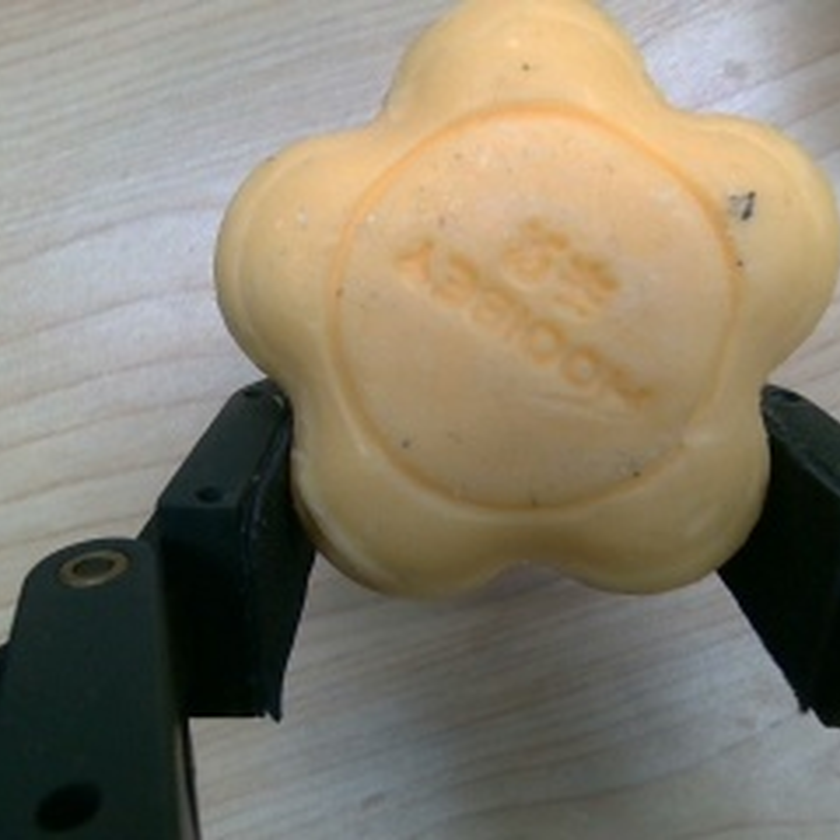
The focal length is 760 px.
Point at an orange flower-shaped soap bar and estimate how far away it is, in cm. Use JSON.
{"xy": [530, 264], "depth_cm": 6.7}
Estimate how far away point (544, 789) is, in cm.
13.7
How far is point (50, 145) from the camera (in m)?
0.133
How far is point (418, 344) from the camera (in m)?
0.070
